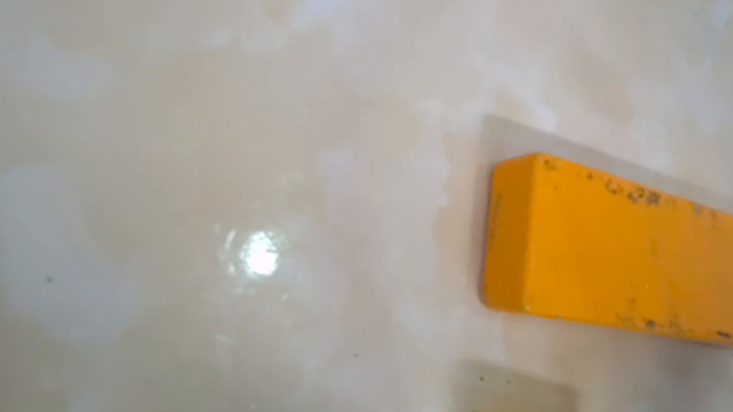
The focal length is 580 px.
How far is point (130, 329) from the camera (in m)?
0.084
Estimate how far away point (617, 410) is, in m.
0.130
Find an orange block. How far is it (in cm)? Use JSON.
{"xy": [640, 254], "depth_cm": 11.6}
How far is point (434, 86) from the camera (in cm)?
11.1
